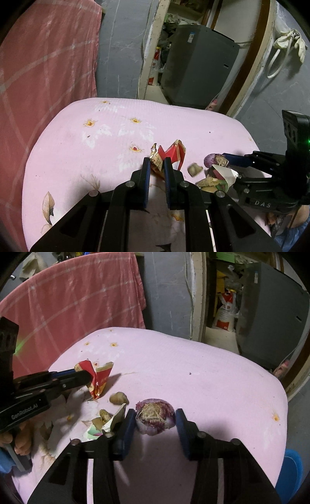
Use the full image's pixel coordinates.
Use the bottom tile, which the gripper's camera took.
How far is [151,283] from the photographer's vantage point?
41.1cm

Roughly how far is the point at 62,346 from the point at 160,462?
0.341 metres

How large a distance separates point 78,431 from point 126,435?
72 millimetres

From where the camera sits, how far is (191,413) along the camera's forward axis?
113mm

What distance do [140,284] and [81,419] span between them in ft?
1.686

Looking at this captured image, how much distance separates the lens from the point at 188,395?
12.7 cm

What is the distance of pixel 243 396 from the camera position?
11.1 cm

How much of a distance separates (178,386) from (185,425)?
2.26 inches

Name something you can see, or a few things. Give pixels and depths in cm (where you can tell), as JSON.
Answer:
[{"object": "pink checked cloth", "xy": [77, 300], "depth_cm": 21.6}, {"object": "brown scrap", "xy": [118, 397], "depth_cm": 13.1}, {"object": "torn white paper", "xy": [114, 418], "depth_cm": 8.9}, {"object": "blue bin", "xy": [290, 471]}]

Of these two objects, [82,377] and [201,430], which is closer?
[201,430]

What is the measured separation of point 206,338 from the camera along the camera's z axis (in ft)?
3.474

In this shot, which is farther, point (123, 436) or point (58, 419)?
point (58, 419)

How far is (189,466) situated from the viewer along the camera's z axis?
0.266 feet

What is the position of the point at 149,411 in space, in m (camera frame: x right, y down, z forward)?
(-0.004, 0.029, 0.109)

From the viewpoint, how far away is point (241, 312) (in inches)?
30.81

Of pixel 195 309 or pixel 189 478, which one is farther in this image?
pixel 195 309

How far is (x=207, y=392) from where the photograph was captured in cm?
12.4

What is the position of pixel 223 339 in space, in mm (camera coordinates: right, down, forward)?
(717, -427, 1016)
